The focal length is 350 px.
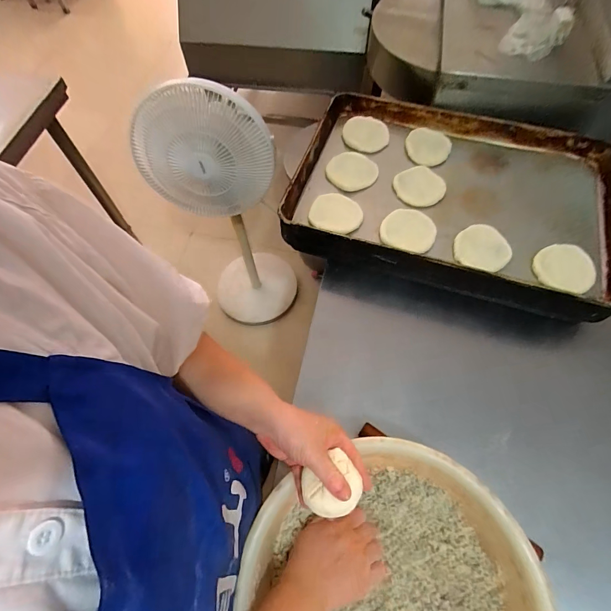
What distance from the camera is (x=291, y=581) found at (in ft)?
1.285

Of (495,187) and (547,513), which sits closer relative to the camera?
(547,513)

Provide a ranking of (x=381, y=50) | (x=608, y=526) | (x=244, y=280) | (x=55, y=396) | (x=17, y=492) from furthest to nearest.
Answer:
(x=244, y=280), (x=381, y=50), (x=608, y=526), (x=55, y=396), (x=17, y=492)

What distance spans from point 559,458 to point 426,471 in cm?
24.6

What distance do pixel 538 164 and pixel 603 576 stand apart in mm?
732

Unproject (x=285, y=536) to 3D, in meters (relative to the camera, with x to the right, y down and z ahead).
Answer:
(-0.025, 0.298, 0.457)

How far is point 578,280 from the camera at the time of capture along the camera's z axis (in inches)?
24.79

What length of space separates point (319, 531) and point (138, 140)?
912 millimetres

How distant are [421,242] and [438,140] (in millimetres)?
301

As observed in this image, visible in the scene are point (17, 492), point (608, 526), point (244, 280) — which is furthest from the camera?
point (244, 280)

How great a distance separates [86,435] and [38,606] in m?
0.065

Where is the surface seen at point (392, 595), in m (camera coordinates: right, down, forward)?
(0.108, 0.362, 0.441)

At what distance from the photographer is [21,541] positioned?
0.141m

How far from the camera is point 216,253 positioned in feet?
5.834

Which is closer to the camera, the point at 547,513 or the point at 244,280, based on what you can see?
the point at 547,513

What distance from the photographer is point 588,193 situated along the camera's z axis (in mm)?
703

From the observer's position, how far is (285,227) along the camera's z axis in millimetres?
649

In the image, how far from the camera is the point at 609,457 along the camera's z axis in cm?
54.6

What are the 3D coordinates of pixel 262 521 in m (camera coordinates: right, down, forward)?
(-0.050, 0.250, 0.411)

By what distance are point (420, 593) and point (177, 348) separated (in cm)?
43.2

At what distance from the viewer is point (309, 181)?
745 mm

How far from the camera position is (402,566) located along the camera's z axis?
46.8cm

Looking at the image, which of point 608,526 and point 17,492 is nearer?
point 17,492
